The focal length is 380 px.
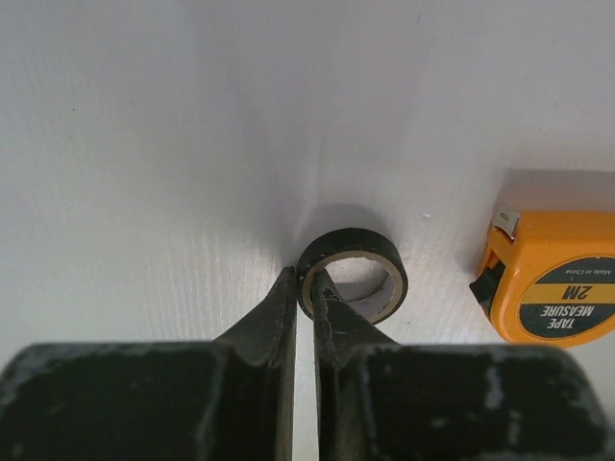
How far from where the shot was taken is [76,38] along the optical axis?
0.338ft

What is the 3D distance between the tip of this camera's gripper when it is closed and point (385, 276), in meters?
0.03

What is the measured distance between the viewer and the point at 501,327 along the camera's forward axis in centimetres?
14.4

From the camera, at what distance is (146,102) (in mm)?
113

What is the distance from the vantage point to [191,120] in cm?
11.6

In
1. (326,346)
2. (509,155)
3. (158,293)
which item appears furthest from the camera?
(158,293)

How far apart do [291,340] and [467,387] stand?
0.05 meters

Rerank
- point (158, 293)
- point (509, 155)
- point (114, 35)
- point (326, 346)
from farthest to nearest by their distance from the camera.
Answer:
point (158, 293) → point (509, 155) → point (114, 35) → point (326, 346)

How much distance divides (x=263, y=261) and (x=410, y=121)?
0.07 meters

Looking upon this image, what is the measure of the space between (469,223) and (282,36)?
0.304ft

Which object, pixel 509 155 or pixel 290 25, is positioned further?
pixel 509 155

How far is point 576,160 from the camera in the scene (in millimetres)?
129

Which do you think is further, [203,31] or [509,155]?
[509,155]

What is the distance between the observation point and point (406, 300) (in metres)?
0.16

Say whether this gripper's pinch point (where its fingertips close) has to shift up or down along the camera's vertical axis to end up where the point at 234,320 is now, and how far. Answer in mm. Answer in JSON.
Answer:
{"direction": "down", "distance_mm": 20}

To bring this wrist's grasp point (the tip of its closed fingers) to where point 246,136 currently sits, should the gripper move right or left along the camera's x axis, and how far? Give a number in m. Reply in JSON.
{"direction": "left", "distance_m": 0.018}

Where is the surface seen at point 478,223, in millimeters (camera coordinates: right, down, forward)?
(63, -3, 141)

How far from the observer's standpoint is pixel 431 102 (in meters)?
0.12

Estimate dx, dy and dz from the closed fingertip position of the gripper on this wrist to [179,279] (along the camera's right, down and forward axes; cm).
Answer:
(-5.0, 0.1, 0.0)

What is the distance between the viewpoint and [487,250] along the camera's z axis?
145 millimetres

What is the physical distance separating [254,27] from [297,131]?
0.03 meters

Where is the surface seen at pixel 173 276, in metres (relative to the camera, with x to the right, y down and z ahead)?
(-0.055, 0.018, 0.149)

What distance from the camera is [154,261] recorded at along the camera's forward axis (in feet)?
0.47

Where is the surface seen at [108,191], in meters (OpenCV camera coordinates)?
(-0.070, -0.014, 0.128)

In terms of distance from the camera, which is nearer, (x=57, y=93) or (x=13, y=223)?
(x=57, y=93)

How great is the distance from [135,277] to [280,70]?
3.83 inches
